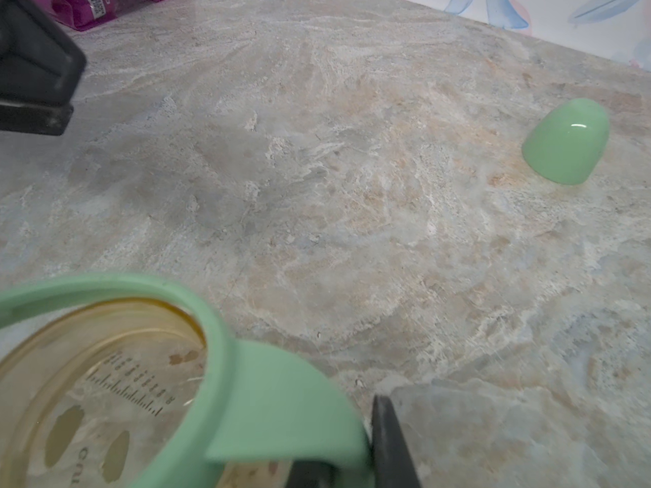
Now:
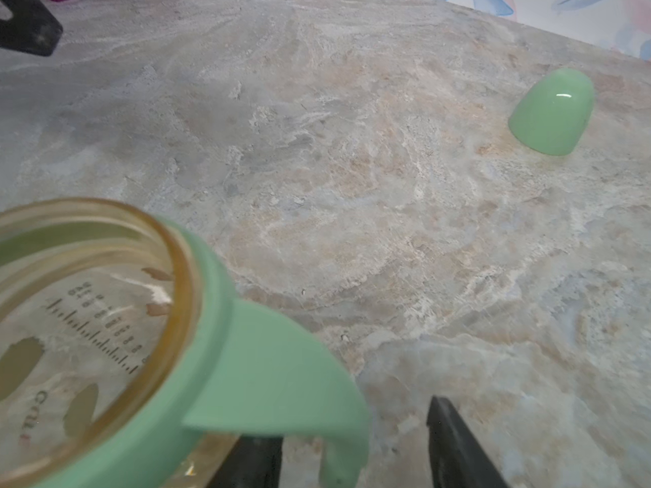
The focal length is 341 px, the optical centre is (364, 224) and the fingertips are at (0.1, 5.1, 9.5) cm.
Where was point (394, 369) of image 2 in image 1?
[406, 415]
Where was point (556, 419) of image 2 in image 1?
[565, 469]
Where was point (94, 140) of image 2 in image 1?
[118, 178]
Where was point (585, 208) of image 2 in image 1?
[599, 242]
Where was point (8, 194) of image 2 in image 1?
[41, 236]
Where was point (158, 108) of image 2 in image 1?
[178, 143]
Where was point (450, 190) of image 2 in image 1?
[462, 224]
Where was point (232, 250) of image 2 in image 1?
[251, 291]
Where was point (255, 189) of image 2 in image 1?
[271, 226]
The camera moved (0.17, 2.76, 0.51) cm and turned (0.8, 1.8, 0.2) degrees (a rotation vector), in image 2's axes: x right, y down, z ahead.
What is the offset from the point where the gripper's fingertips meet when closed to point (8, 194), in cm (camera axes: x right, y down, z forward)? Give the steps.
Same point in image 1: (41, 236)
Lens distortion: small
With the camera's turn undone = (41, 236) rotated by (-0.8, -1.8, -0.2) degrees = (20, 242)
Disparity in y = 242 - 194 = 48 px
Pixels from centre = 242 - 224 = 18 px
Depth = (focal length · move down - pixels from centre · move ahead) / disparity = (341 · 2.76 - 18 · 0.51) / 48 = (941.16 - 9.18) / 48 = 931.98 / 48 = 19.4 cm
Right of the camera = (x - centre x) · depth / focal length = (8 - 364) · 19.4 / 341 = -20.3 cm
Down from the camera = (y - centre y) · depth / focal length = (194 - 224) · 19.4 / 341 = -1.7 cm
From the fingertips = (right, down, depth) - fingertips = (-20.3, -1.7, 19.4) - (0.1, 5.1, 9.5) = (-20.4, -6.8, 9.9) cm
If I closed now, would that point be between the fingertips? no
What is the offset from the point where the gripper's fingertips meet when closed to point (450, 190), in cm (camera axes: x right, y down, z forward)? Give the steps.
Same point in image 1: (462, 224)
Lens distortion: small
With the camera's turn undone = (462, 224) rotated by (-0.8, -1.8, -0.2) degrees = (451, 228)
Disparity in y = 228 - 190 = 38 px
Pixels from centre = 228 - 224 = 4 px
Depth = (focal length · move down - pixels from centre · move ahead) / disparity = (341 · 2.76 - 4 · 0.51) / 38 = (941.16 - 2.04) / 38 = 939.12 / 38 = 24.7 cm
Right of the camera ≈ 6.3 cm
Down from the camera ≈ -2.3 cm
From the fingertips = (right, down, depth) - fingertips = (6.3, -2.3, 24.7) - (0.1, 5.1, 9.5) = (6.2, -7.4, 15.2) cm
If I closed now, would that point be between the fingertips? no
